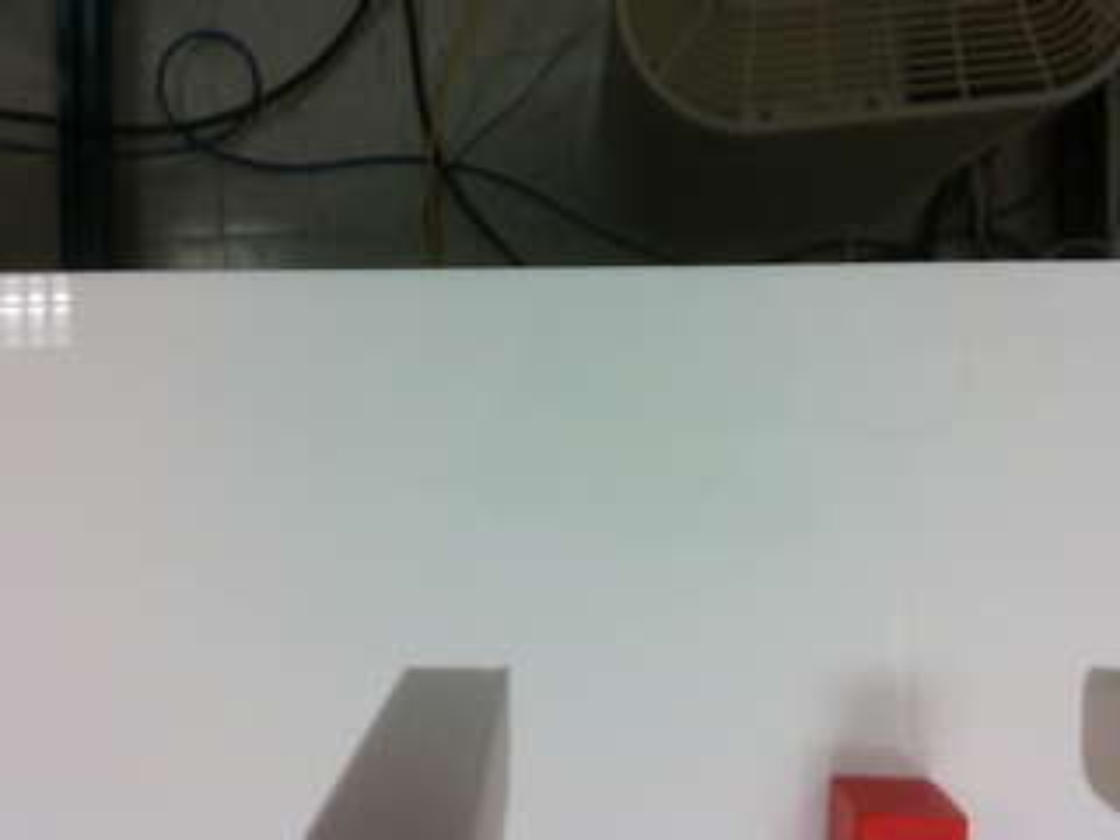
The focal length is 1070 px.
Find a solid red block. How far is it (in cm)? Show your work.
Location: (897, 806)
Opposite edges: (831, 808), (957, 808)
Size in the image = 957 − 831 = 126 px
Actual size ≈ 3.2 cm
Depth = focal length × actual size / size in the image = 1070 × 3.2 / 126 = 27.2 cm
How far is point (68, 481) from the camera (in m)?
0.299
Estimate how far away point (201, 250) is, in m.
1.223
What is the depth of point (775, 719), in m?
0.299
